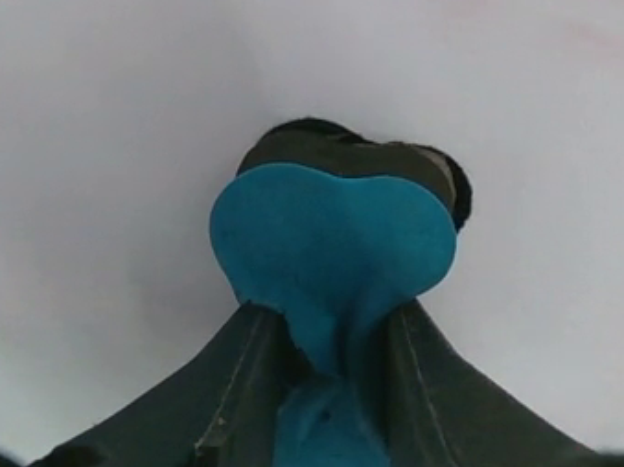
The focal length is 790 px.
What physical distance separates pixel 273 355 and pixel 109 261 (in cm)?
5.9

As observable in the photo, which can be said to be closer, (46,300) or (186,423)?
(186,423)

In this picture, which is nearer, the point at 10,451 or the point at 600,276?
the point at 600,276

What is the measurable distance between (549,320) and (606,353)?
0.048ft

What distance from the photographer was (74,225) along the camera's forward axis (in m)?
0.162

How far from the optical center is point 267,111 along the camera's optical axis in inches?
5.38

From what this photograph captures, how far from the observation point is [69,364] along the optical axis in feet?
0.625

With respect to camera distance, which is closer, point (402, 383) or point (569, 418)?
point (402, 383)

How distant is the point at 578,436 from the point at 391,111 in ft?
0.299

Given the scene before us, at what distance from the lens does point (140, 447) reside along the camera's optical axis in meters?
0.078

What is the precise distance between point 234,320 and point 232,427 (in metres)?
0.041

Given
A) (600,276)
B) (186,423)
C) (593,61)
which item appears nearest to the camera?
(186,423)

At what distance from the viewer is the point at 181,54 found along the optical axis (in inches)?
5.21

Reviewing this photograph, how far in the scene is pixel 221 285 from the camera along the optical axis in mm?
167

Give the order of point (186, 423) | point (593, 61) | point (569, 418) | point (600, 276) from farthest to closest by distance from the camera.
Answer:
point (569, 418) > point (600, 276) > point (593, 61) > point (186, 423)

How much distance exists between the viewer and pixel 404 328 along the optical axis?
12.0 centimetres

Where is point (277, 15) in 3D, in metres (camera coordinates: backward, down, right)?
(-0.125, -0.035, -0.005)

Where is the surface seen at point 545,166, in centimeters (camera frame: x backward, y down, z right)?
(-13.4, -1.2, 4.0)

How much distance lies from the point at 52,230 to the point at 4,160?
18 millimetres

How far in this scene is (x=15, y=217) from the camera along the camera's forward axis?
16.3 centimetres

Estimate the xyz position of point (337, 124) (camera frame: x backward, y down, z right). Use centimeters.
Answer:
(-13.6, -1.9, 0.5)

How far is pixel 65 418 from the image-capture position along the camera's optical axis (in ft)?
0.669
